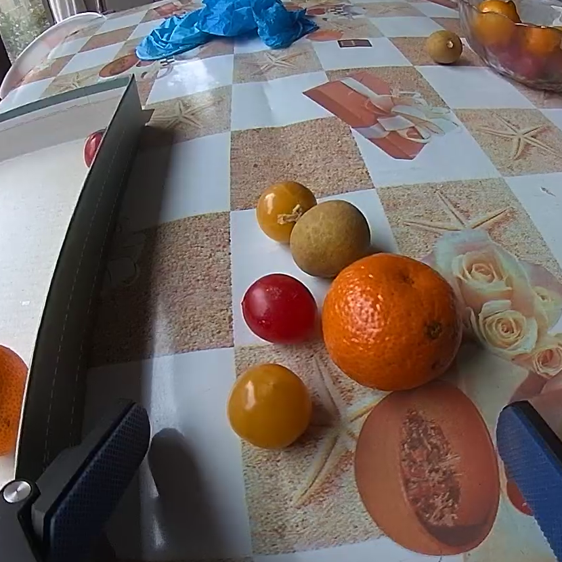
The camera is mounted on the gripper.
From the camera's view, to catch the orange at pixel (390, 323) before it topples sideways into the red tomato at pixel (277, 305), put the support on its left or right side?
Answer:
Left
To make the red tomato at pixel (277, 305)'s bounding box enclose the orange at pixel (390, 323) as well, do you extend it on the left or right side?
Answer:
Right
